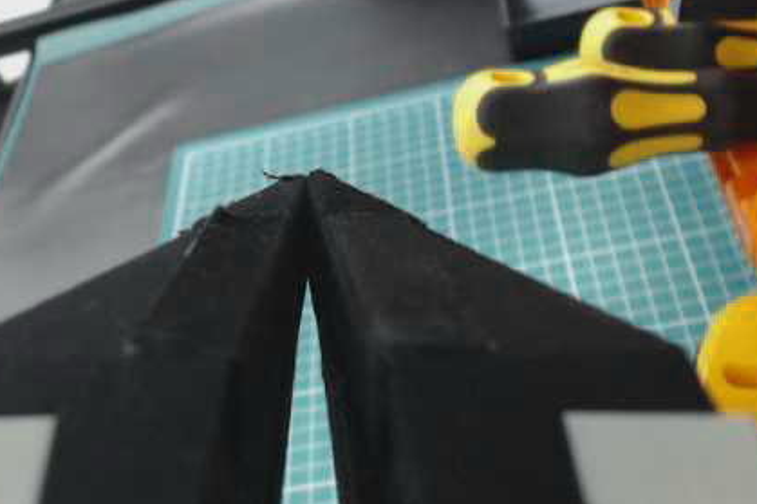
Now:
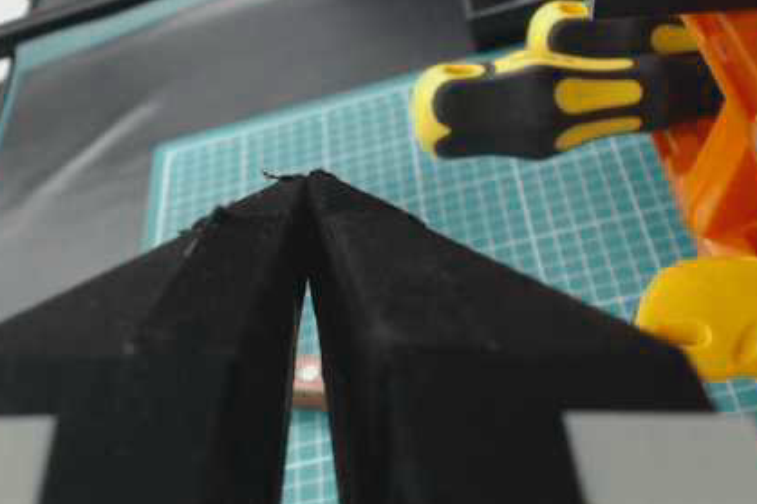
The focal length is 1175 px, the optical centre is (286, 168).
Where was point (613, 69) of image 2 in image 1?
[674, 83]
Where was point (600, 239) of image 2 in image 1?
[640, 262]
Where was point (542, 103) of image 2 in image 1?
[596, 117]
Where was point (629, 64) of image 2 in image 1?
[692, 78]
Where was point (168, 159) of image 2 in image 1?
[188, 160]
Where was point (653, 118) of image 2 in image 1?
[713, 138]
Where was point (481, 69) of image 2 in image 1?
[531, 77]
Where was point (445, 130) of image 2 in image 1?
[489, 141]
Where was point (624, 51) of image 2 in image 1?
[686, 64]
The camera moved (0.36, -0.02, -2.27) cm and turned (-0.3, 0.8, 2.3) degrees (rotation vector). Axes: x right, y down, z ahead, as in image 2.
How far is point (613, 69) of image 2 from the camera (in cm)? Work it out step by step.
Match in image 1: (674, 83)
Lens distortion: small
Without the rotation = (674, 83) rotated by (0.3, -0.8, -2.3) degrees = (652, 62)
Shift in x = 652 - 613 = 39 px
Pixels from centre = 652 - 286 = 366 px
Depth = (focal length * move right - pixels from centre * move ahead) / shift = (1175 * 0.36 - 366 * (-2.27)) / 39 = (423 - (-830.82)) / 39 = 1253.82 / 39 = 32.1 cm
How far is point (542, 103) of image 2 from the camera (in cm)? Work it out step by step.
Match in image 1: (596, 117)
Lens distortion: small
Without the rotation = (596, 117) rotated by (0.3, -0.8, -2.3) degrees = (576, 99)
Shift in x = 576 - 542 = 34 px
Pixels from centre = 576 - 286 = 290 px
Depth = (focal length * move right - pixels from centre * move ahead) / shift = (1175 * 0.36 - 290 * (-2.27)) / 34 = (423 - (-658.3)) / 34 = 1081.3 / 34 = 31.8 cm
